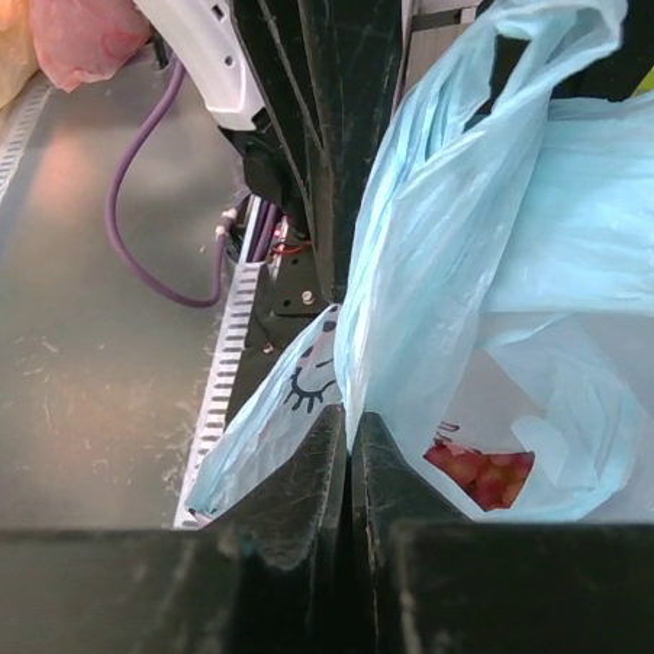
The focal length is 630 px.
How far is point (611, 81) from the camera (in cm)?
12.6
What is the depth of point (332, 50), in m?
0.110
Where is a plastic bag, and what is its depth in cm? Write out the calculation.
Position in the image: (90, 32)
Edge pixels: (35, 45), (141, 45)
Apparent size = 141 − 35 = 106 px
Actual size ≈ 11.6 cm
Distance from the camera = focal length × actual size ÷ apparent size = 630 × 11.6 ÷ 106 = 68.9 cm
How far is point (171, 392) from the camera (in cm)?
52.6
